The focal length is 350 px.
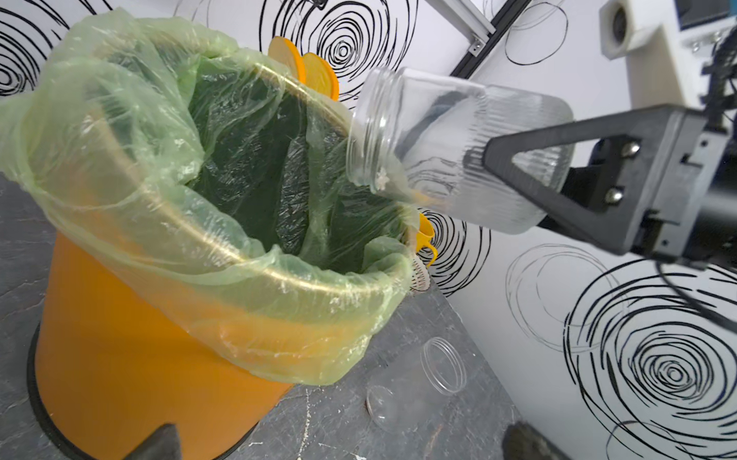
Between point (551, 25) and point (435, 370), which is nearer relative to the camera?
point (435, 370)

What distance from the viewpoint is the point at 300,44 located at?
0.611 m

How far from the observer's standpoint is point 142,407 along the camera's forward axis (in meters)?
0.221

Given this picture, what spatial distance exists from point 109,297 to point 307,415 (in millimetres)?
294

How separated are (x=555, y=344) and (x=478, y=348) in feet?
0.474

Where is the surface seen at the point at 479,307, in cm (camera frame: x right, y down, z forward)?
(24.9, 16.8, 81.1)

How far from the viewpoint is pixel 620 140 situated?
0.176 metres

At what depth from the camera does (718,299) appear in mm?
575

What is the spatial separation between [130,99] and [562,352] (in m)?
0.789

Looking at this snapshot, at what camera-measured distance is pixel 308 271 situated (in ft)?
0.516

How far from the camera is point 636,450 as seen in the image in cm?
63.1

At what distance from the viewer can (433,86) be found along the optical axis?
8.44 inches

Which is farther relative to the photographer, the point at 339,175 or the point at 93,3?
the point at 93,3

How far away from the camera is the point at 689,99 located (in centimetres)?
19.8

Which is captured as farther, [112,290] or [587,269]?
[587,269]

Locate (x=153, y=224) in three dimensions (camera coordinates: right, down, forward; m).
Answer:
(-0.088, -0.002, 0.134)

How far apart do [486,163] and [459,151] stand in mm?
21
